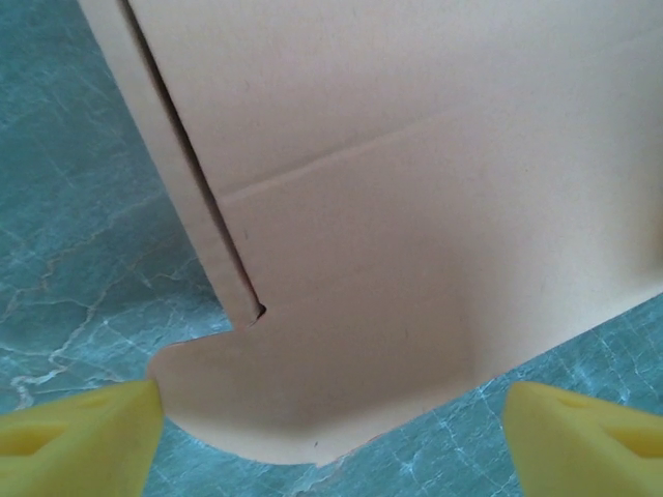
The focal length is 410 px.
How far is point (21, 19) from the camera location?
0.318ft

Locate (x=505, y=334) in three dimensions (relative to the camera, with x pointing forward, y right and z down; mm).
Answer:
(101, 44, 21)

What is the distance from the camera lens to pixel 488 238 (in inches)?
3.75

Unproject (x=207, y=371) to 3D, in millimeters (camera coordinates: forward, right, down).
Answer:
(92, -27, 28)

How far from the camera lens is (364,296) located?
92 mm

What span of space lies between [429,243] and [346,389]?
0.04 metres

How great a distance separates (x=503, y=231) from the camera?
9.6 centimetres

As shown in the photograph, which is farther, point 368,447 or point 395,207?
point 368,447

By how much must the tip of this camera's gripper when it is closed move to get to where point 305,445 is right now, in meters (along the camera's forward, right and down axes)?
(0.004, -0.006, 0.013)

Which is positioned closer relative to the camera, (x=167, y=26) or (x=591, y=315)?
(x=167, y=26)

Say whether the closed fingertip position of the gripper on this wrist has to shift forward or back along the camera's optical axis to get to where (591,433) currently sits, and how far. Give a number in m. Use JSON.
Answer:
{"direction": "back", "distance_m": 0.027}

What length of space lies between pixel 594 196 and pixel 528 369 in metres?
0.09

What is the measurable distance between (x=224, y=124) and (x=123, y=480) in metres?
0.07

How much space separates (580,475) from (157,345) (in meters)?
0.11

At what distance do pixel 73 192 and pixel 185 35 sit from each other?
0.06 meters

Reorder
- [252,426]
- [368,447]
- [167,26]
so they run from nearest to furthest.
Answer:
[167,26] < [252,426] < [368,447]

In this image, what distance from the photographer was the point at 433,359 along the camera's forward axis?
0.10 m

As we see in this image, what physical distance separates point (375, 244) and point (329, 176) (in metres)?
0.02

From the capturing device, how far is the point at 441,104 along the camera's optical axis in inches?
3.41

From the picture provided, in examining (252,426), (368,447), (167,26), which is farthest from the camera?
(368,447)

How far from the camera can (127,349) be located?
120 millimetres

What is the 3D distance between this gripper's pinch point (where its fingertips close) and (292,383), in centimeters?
1.0

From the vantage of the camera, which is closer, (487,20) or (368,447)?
(487,20)

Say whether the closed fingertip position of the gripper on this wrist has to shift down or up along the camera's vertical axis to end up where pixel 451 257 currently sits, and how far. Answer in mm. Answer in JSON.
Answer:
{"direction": "up", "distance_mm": 33}

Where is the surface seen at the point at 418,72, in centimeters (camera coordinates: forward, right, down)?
(8.4, 1.9, -3.7)

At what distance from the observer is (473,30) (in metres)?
0.08

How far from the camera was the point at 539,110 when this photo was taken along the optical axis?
0.300 feet
